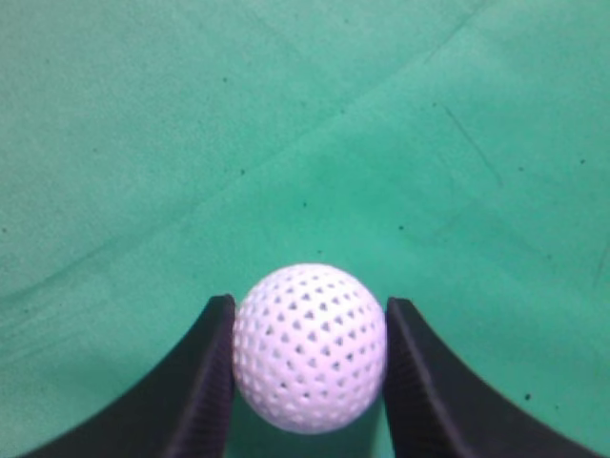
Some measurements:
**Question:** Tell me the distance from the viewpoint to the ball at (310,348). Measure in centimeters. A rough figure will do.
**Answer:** 10cm

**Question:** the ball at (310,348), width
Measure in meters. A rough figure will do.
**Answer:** 0.03m

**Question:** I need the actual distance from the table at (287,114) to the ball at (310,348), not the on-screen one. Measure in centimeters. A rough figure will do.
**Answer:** 7cm

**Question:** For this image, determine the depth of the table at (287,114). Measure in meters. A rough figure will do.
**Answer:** 0.14m

